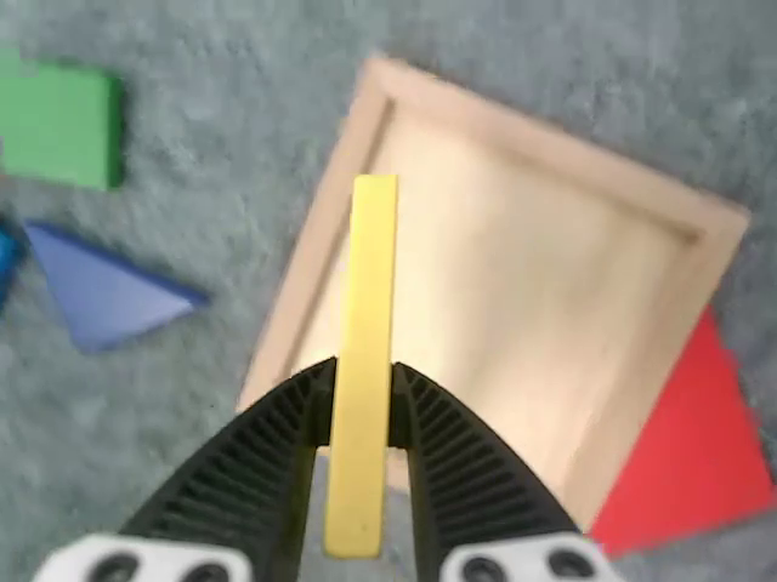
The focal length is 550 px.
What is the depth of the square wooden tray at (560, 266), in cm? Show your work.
Actual size ≈ 12.7 cm
Opposite edges: (303, 229), (669, 369)
Size in pixels = √((669 − 303)² + (369 − 229)²) = 392 px
Distance = focal length × actual size / size in pixels = 550 × 12.7 / 392 = 17.8 cm
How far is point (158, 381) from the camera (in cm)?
20.2
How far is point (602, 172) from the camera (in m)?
0.17
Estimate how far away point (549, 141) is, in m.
0.17
